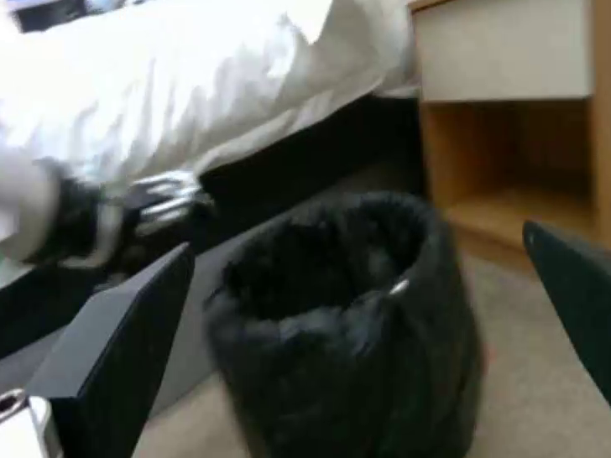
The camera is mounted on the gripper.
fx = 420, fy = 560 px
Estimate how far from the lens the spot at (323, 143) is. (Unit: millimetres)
~895 mm
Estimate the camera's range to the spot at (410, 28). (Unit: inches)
~34.7 in
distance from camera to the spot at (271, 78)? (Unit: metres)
~0.756 m
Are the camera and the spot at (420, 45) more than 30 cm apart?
yes
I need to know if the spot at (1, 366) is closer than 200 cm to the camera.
yes
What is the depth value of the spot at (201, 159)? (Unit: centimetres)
~73.6 cm
